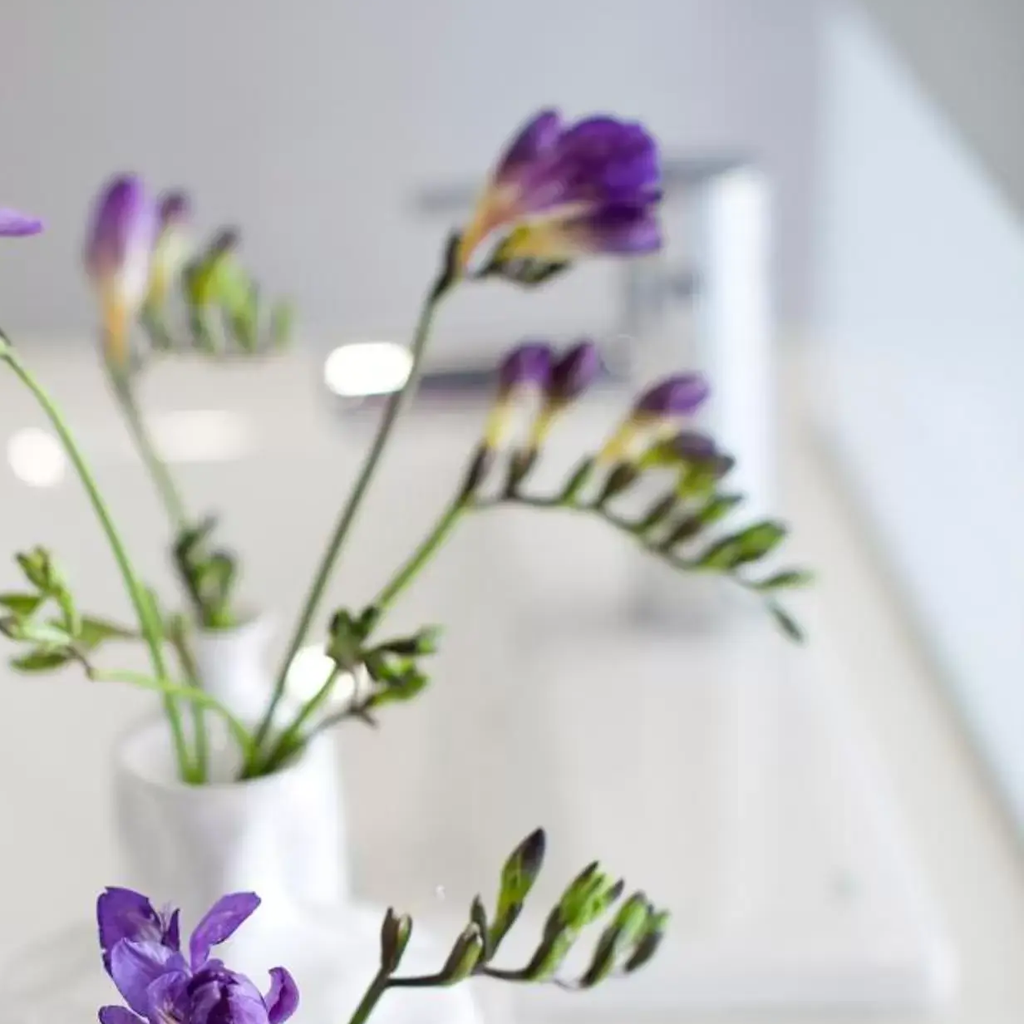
How far would I have to move to get from the flower arrangement @ 232,313 to the green flower stem @ 431,550 in a straight line (metres)? Around 0.125 m.
